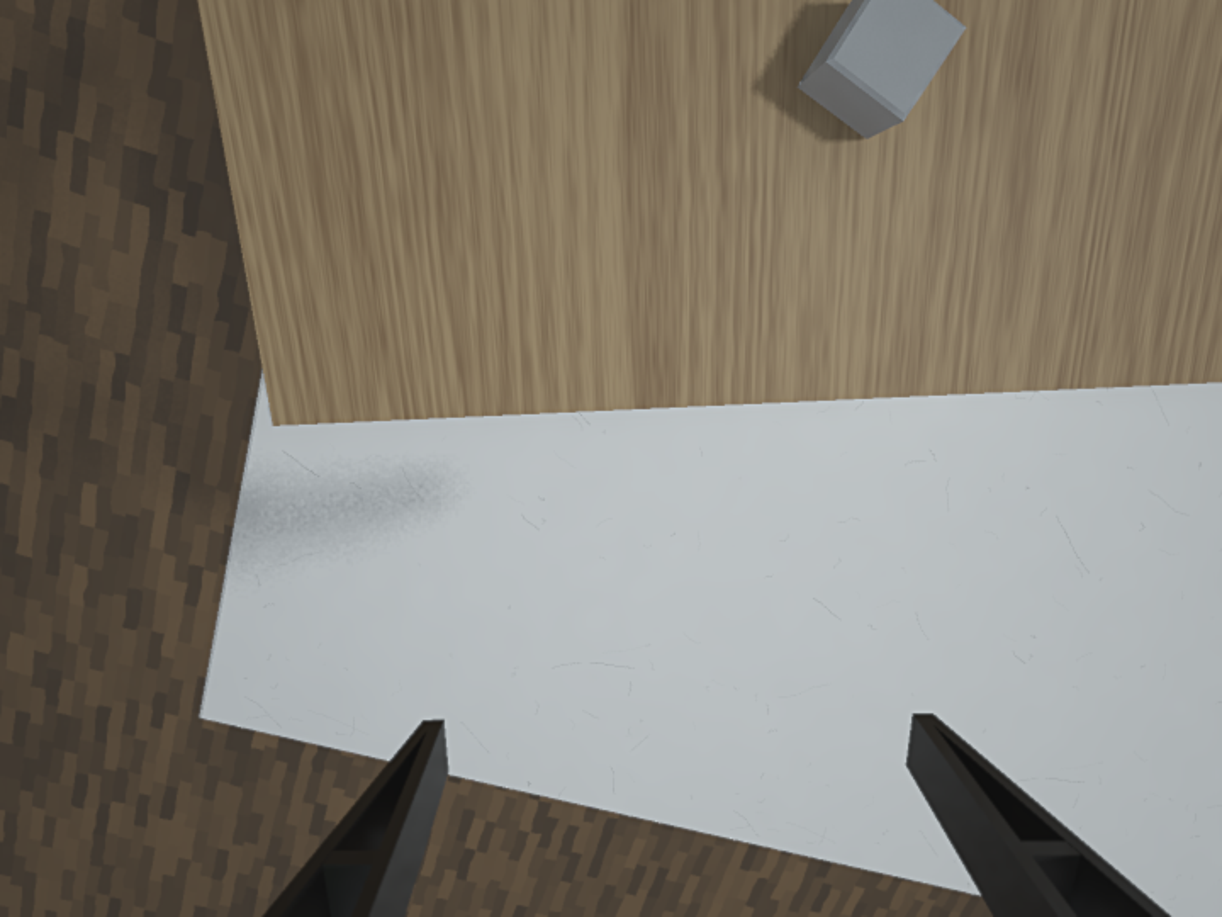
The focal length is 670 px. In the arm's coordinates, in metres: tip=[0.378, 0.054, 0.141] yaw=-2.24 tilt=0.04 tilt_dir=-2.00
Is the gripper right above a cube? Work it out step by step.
Cube: at (880, 61)
Where the gripper would land: (617, 445)
Error right in the picture: about 0.085 m
Error up in the picture: about 0.136 m
Picture right, in the arm's axes = (cos(yaw), sin(yaw)) = (cos(-2.24), sin(-2.24)) = (-0.620, -0.784)
Picture up, in the arm's axes = (-sin(yaw), cos(yaw)) = (0.784, -0.620)
Move = error right * picture right + error up * picture up = 0.085 * (-0.620, -0.784) + 0.136 * (0.784, -0.620) = (0.054, -0.151) m
Goal = tip + move = (0.378, 0.054) + (0.054, -0.151) = (0.432, -0.097) m
Distance to move = sqrt(0.054^2 + (-0.151)^2) = 0.160 m
Lined up (within 0.02 m)? 0.160 >= 0.02, so no
